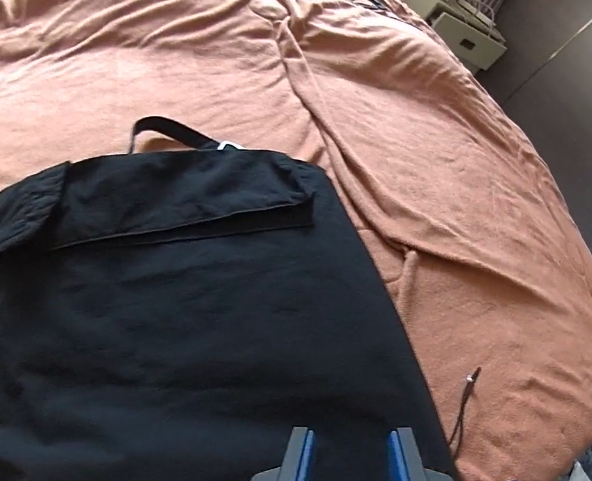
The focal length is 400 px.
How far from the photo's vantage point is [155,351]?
0.602 ft

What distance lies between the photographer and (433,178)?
0.430m

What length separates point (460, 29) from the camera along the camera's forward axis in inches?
52.02

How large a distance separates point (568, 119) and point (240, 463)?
1.572 m

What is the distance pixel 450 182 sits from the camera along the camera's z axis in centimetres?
44.2

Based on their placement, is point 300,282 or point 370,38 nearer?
point 300,282

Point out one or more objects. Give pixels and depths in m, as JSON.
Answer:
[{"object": "black pants", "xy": [175, 352], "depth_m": 0.186}, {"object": "brown bedspread", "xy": [476, 248], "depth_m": 0.383}]

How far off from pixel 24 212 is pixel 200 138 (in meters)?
0.157

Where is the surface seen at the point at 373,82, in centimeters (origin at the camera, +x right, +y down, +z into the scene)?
(9.7, -22.1, 51.5)

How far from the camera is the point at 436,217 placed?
0.385 meters

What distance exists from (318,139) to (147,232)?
0.701 ft

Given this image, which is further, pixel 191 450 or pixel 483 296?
pixel 483 296

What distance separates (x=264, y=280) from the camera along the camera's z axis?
8.73 inches

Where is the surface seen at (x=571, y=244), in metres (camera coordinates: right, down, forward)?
(0.423, -0.016, 0.523)

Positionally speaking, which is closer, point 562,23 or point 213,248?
point 213,248

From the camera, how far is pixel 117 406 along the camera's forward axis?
0.530ft

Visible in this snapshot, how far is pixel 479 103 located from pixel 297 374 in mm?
593

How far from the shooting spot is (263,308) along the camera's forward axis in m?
0.211
